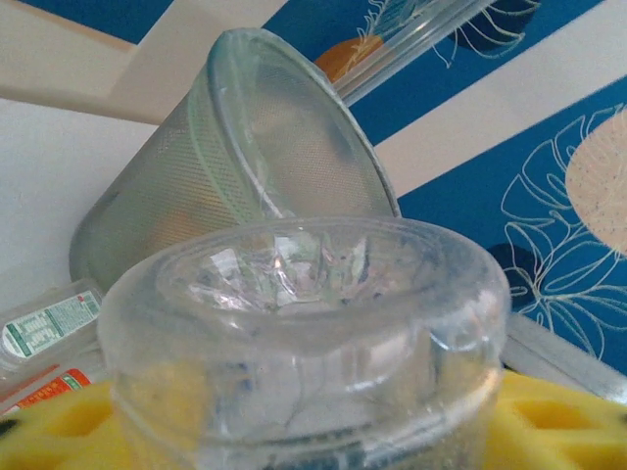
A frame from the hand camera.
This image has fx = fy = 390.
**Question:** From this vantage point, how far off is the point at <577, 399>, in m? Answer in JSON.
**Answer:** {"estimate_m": 0.068}

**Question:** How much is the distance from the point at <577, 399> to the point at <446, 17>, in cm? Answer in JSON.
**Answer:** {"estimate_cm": 71.4}

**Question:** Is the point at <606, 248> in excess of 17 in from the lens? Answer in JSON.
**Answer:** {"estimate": true}

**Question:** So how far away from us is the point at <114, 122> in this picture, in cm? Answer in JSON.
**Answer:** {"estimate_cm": 53.7}

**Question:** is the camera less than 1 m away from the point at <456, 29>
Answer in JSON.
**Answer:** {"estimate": true}

